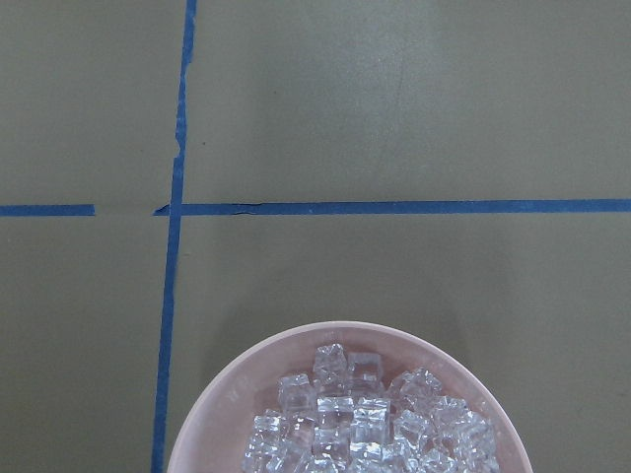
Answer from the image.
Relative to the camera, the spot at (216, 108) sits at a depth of 16 in.
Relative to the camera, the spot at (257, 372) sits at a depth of 11 in.
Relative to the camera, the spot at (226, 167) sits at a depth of 15 in.
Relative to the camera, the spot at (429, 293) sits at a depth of 14 in.
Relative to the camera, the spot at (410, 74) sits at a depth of 15 in.
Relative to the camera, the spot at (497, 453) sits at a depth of 10 in.
